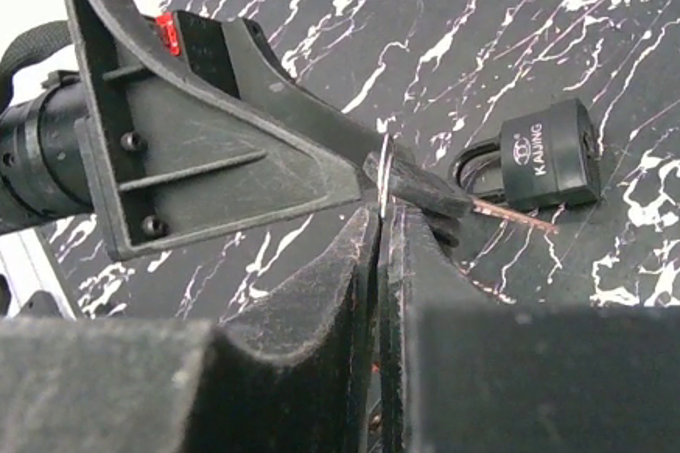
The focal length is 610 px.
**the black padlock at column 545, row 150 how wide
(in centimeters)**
Around 5.3 cm

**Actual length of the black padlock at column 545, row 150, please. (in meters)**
Around 0.088 m

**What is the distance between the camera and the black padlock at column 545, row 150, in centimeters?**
Around 33.2 cm

